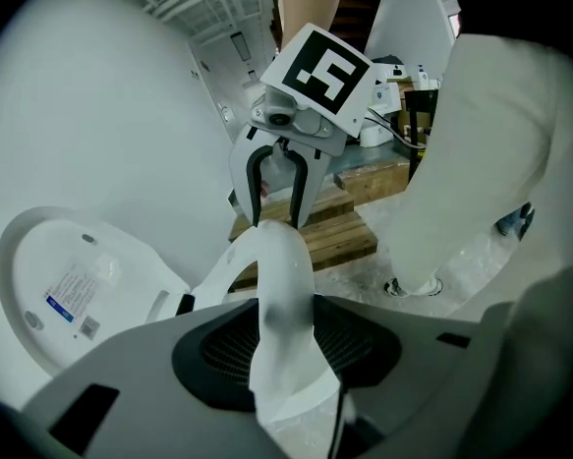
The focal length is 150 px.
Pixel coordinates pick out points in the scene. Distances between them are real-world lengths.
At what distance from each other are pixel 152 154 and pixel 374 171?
4.934 ft

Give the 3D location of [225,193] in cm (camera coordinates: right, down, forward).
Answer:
(-57.8, -34.5, 131.6)

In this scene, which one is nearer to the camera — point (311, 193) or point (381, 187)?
point (311, 193)

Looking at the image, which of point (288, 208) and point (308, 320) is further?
point (288, 208)

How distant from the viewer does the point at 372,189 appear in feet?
3.77

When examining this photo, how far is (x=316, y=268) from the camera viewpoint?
35.15 inches

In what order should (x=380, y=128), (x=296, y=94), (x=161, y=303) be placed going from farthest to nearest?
(x=380, y=128) > (x=161, y=303) > (x=296, y=94)

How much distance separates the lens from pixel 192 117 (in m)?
0.96

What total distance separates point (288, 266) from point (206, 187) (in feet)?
3.79

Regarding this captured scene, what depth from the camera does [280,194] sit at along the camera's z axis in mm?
1317

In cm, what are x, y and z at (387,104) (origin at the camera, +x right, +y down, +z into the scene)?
(113.1, -137.0, 114.2)

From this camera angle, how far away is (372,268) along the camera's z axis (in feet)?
2.60

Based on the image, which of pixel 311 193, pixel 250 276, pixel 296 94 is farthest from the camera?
pixel 250 276

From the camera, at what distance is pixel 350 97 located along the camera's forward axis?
0.288ft

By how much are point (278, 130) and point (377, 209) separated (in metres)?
1.26

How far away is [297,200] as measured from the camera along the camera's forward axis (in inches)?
6.66

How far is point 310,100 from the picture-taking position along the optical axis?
9.7cm

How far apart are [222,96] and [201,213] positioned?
87.41 inches

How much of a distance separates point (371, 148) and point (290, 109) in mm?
1801

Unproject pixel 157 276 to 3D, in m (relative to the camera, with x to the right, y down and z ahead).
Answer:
(-0.421, 0.159, 0.382)

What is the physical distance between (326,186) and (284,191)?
380 millimetres

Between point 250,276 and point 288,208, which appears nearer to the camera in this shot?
point 250,276

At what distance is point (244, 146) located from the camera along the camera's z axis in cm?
13.3
